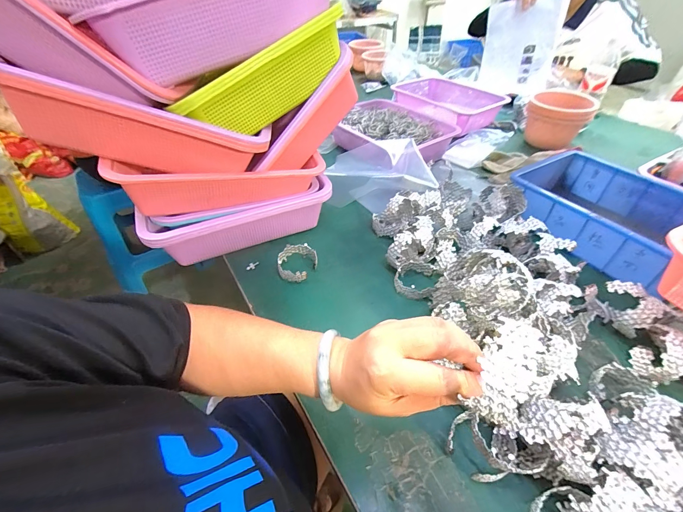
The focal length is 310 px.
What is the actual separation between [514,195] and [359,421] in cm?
46.3

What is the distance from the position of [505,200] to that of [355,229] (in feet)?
0.909

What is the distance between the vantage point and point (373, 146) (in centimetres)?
68.2

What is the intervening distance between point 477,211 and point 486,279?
305 millimetres

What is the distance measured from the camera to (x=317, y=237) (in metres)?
0.568

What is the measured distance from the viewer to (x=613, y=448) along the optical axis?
262mm

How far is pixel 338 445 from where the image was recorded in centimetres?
32.2

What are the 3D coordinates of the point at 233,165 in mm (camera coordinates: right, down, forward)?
(-149, -124, 429)

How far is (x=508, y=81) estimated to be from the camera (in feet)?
3.416

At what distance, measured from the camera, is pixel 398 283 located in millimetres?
462

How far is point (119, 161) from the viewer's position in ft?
1.335

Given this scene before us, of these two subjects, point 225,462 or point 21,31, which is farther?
point 21,31

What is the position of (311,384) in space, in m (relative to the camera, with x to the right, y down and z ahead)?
(-0.025, 0.108, 0.264)

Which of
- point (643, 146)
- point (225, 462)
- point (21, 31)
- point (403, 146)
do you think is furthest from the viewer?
point (643, 146)

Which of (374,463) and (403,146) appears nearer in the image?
(374,463)

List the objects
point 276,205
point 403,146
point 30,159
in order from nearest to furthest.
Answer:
point 276,205, point 403,146, point 30,159

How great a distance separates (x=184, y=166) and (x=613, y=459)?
0.555 metres

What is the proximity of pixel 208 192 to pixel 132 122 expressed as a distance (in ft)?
0.405

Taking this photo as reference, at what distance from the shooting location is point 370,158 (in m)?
0.685

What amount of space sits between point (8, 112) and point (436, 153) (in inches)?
97.18

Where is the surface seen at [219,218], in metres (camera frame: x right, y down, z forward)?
(-0.179, -0.054, 0.458)

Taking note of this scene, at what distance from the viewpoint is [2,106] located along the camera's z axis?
1.795 m

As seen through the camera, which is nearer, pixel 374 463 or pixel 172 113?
pixel 374 463
